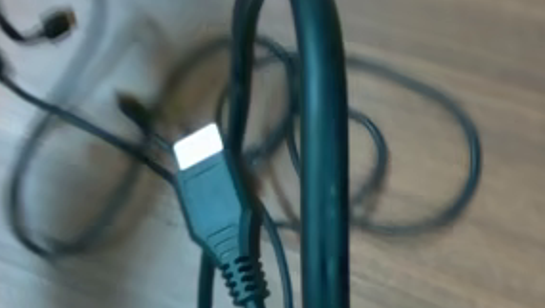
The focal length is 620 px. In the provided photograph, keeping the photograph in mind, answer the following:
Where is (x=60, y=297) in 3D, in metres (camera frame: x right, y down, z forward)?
(-0.144, 0.098, 0.428)

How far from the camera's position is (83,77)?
1.608ft

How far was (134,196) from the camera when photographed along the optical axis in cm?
44.3

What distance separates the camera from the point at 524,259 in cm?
36.2

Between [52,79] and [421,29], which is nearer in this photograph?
[421,29]

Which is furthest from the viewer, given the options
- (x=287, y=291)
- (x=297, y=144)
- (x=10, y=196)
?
(x=10, y=196)

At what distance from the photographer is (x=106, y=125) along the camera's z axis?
469 millimetres

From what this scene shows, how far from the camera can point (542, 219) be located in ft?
1.210

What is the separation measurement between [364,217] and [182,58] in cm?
18.5

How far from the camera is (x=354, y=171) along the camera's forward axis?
410 mm

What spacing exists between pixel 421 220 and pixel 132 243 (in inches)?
7.69

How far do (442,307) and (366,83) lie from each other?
0.161m

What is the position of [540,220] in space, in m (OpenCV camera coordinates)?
(0.165, 0.041, 0.369)

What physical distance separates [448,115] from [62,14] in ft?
1.030

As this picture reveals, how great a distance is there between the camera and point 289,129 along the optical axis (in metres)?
0.432

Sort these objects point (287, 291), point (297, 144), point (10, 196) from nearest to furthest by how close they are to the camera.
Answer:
1. point (287, 291)
2. point (297, 144)
3. point (10, 196)

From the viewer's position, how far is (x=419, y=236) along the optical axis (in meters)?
0.384

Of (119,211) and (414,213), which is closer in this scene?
(414,213)

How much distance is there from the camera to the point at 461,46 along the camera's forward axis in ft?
1.389

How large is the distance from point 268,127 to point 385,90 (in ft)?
0.276

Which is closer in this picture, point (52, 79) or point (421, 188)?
point (421, 188)

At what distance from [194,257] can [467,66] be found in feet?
0.738

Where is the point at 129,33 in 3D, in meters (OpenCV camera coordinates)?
(-0.109, -0.091, 0.494)
